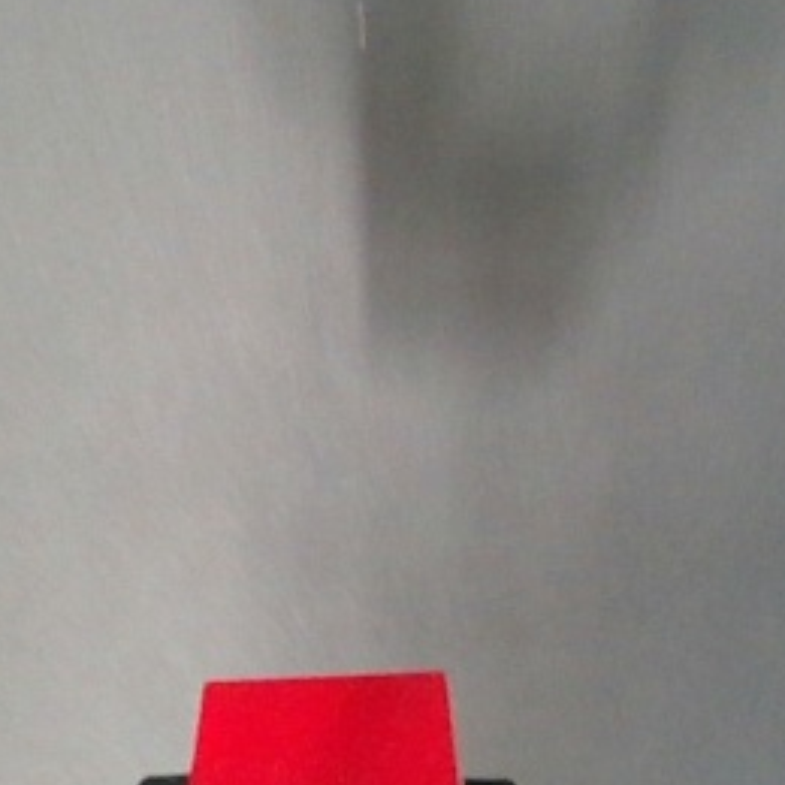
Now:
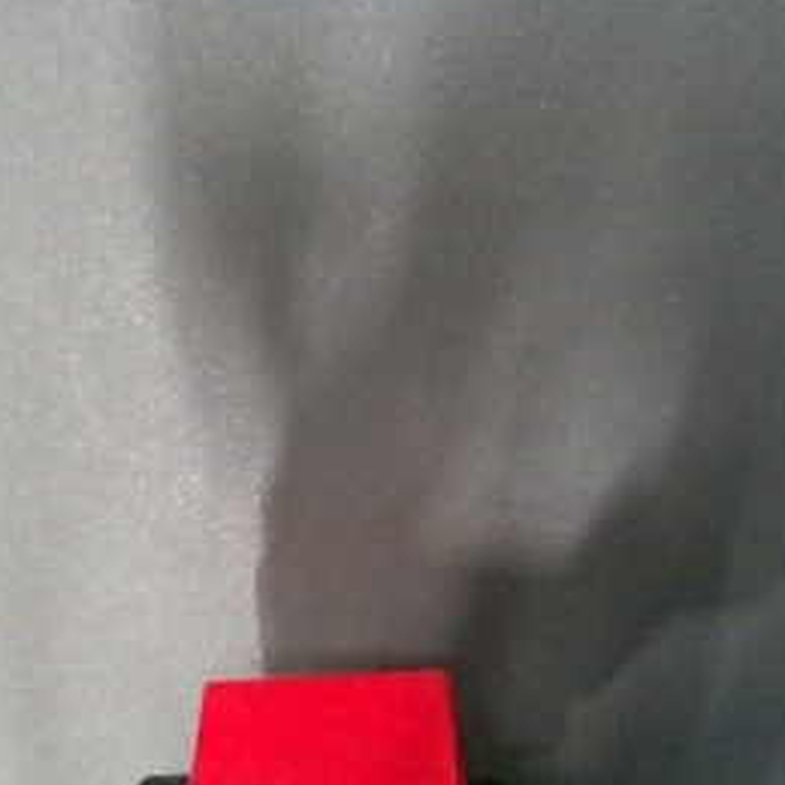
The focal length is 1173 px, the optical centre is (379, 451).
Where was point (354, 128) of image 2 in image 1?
[415, 643]
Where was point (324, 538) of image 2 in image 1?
out of view
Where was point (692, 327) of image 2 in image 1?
[590, 698]
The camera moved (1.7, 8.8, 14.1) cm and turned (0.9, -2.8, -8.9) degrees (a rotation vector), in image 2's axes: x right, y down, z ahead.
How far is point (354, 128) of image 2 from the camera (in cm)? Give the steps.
Match in image 1: (415, 643)
Lens distortion: small
With the camera's turn undone = (415, 643) rotated by (-0.9, 2.8, 8.9) degrees = (441, 670)
Parallax in y = 670 − 128 = 542 px
Pixels from centre = 670 − 451 = 219 px
Depth = (focal length × move down − pixels from centre × move ahead) ÷ parallax = (1173 × 8.8 − 219 × 14.1) ÷ 542 = (10322.4 − 3087.9) ÷ 542 = 7234.5 ÷ 542 = 13.3 cm
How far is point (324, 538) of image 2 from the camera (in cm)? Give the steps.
Match in image 1: out of view, so can't triangulate
Depth by eye ≈ 16.4 cm
